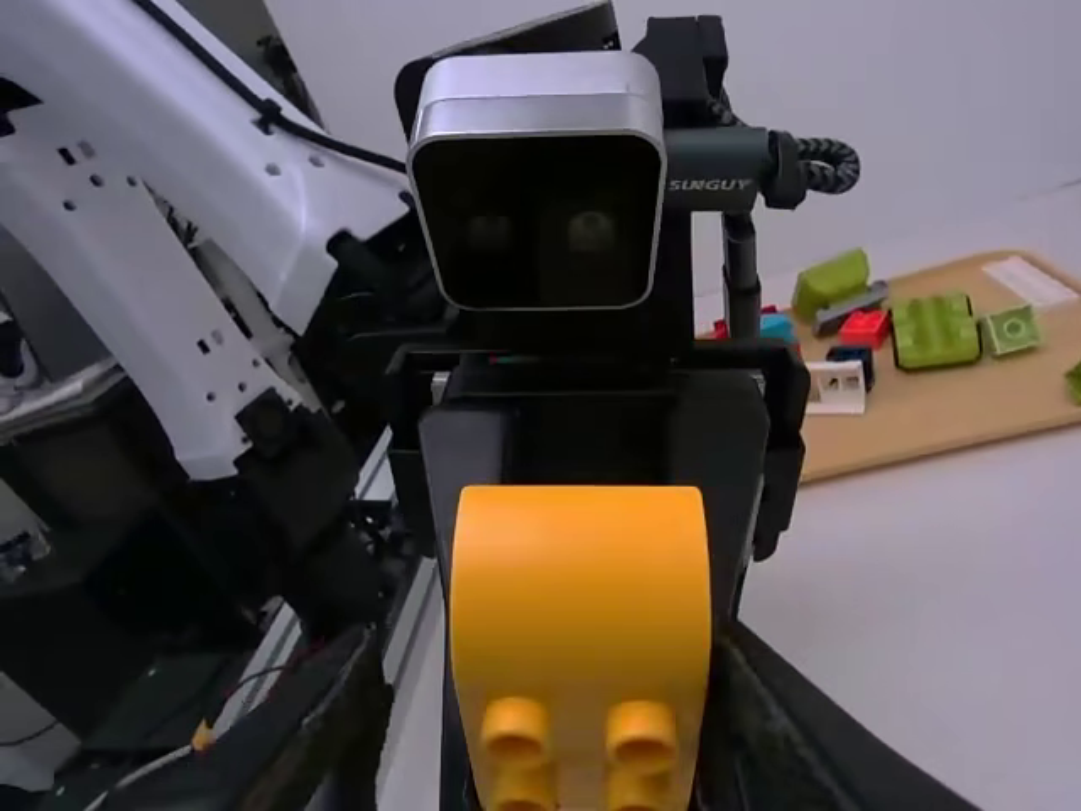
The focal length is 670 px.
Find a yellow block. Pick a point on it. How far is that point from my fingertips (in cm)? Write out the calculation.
Where the fingertips would meet: pixel (547, 656), depth ≈ 9.5 cm
Yellow block: pixel (580, 583), depth ≈ 7.9 cm
Ahead = object depth − fingertip depth = 7.9 − 9.5 = -1.6 cm
Right of the fingertips ≈ 0.4 cm
Down from the fingertips ≈ -1.5 cm
Distance = √(ahead² + right² + down²) = √((-1.6)² + 0.4² + (-1.5)²) = 2.2 cm
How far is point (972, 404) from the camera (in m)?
0.476
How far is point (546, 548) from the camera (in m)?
0.080
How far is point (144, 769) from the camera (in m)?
0.468
